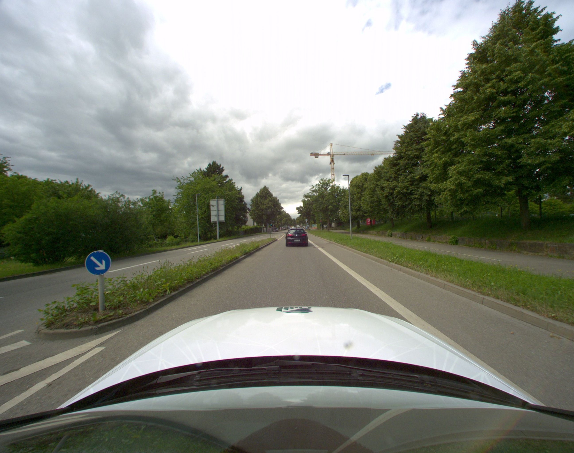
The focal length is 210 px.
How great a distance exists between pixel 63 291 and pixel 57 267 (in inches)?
251

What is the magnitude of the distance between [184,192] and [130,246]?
25.8 metres

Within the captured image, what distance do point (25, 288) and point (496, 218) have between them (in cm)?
2560

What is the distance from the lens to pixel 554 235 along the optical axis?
11.0 metres

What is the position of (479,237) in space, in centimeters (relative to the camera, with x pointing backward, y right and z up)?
(-1457, 1282, -79)

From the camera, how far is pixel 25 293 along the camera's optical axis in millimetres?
5868

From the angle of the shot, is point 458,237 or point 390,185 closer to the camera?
point 458,237

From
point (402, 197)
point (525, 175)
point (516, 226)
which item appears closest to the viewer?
point (525, 175)

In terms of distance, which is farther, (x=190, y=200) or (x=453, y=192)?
(x=190, y=200)

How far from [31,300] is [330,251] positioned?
11539mm

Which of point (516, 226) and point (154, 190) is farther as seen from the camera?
point (154, 190)

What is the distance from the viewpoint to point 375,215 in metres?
29.7

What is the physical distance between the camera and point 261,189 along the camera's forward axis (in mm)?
60805

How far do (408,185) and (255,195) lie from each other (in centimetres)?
4534

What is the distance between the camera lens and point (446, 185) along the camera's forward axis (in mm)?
13028

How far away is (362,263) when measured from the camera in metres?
8.71

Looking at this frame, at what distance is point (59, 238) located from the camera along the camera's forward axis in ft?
34.6

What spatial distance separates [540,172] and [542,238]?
3.43 meters

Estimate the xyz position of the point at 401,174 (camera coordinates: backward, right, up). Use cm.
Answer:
(-2102, 1084, 491)

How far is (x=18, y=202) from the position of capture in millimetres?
34792

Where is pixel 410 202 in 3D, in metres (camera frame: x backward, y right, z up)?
(-19.45, 10.81, 2.08)

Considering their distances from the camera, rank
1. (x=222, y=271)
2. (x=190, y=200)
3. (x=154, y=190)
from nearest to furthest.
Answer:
(x=222, y=271) < (x=190, y=200) < (x=154, y=190)

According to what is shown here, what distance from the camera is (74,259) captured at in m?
12.5
